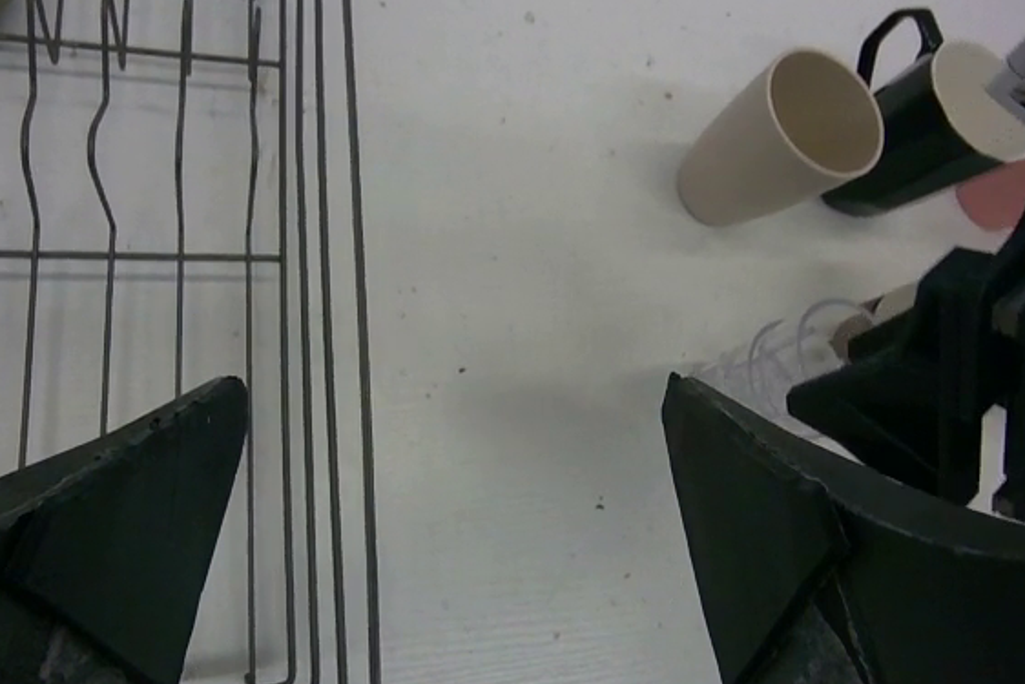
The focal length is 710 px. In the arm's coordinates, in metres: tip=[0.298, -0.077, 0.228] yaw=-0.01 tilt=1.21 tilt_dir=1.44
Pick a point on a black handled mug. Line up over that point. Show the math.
Black handled mug: pixel (914, 124)
Spot straight below the gripper: (335, 507)
Error right in the picture ≈ 0.317 m
Error up in the picture ≈ 0.220 m
Picture right, in the arm's axes = (cos(yaw), sin(yaw)) = (cos(-0.01), sin(-0.01)) = (1.000, -0.010)
Picture up, in the arm's axes = (-sin(yaw), cos(yaw)) = (0.010, 1.000)
Move = error right × picture right + error up × picture up = 0.317 × (1.000, -0.010) + 0.220 × (0.010, 1.000) = (0.319, 0.217) m
Goal = tip + move = (0.298, -0.077) + (0.319, 0.217) = (0.617, 0.140) m
Length of the move = √(0.319² + 0.217²) = 0.386 m
Lined up before moving (within 0.02 m)? 0.386 ≥ 0.02, so no
